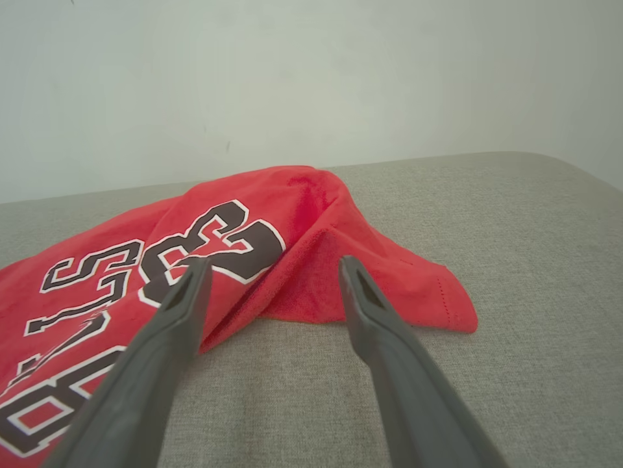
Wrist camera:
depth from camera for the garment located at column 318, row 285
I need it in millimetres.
Roughly 186mm.
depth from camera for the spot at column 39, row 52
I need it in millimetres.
Roughly 488mm.
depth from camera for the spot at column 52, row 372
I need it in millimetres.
Roughly 124mm.
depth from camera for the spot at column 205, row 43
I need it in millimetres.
Roughly 499mm.
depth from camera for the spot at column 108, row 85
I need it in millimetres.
Roughly 518mm.
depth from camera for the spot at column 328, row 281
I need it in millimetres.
Roughly 184mm.
